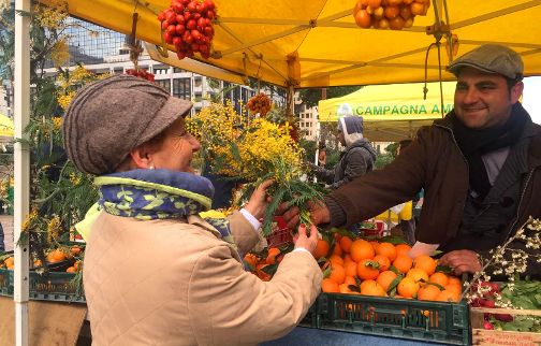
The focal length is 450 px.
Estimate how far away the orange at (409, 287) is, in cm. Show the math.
Edge pixels: (397, 287), (419, 287)
Actual span: about 9.4 cm
Span in the image = 419 - 397 = 22 px
Distance from the camera = focal length * actual span / span in the image = 450 * 9.4 / 22 = 192.3 cm
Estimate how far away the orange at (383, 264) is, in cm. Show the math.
Edge pixels: (378, 254), (386, 270)
Actual span: about 8.2 cm
Span in the image = sqrt((386 - 378)^2 + (270 - 254)^2) = 18 px
Distance from the camera = focal length * actual span / span in the image = 450 * 8.2 / 18 = 205.0 cm
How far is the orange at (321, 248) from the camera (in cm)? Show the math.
Edge pixels: (325, 240), (318, 259)
Actual span: about 9.9 cm
Span in the image = sqrt((325 - 318)^2 + (259 - 240)^2) = 20 px
Distance from the camera = focal length * actual span / span in the image = 450 * 9.9 / 20 = 222.8 cm
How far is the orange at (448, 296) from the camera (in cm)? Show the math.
Edge pixels: (438, 295), (460, 296)
Actual span: about 9.0 cm
Span in the image = sqrt((460 - 438)^2 + (296 - 295)^2) = 22 px
Distance from the camera = focal length * actual span / span in the image = 450 * 9.0 / 22 = 184.1 cm
